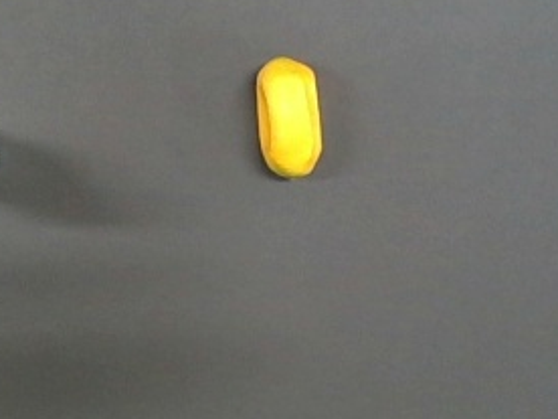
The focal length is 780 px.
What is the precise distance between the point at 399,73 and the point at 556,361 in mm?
260

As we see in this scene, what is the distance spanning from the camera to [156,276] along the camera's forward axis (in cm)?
59.0

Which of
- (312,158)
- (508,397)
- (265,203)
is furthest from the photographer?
(508,397)

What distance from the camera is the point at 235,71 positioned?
1.841 feet

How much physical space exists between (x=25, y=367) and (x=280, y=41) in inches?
12.47

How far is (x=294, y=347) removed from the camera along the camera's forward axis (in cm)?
60.8

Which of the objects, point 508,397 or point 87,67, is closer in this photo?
point 87,67

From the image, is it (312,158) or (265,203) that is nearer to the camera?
(312,158)

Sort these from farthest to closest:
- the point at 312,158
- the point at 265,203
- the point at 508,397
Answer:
the point at 508,397, the point at 265,203, the point at 312,158

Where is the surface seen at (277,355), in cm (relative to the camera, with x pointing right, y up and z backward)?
(-0.1, -11.3, -60.9)

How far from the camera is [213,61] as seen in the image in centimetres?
55.9

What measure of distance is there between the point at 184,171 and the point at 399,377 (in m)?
0.23

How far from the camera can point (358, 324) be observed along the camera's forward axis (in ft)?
1.99

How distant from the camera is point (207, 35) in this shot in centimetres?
55.4

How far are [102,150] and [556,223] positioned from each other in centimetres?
34.6

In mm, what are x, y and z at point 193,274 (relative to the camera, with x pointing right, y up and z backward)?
(-66, -49, -591)

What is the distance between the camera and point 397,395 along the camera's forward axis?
2.041ft

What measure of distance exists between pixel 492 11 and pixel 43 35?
322 mm

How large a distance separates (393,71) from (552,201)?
6.19 inches

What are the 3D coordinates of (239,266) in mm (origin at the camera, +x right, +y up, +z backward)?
(-30, -43, -592)

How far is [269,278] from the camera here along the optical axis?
1.953 feet

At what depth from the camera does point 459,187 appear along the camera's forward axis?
59.0 centimetres

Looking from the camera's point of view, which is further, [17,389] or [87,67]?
[17,389]
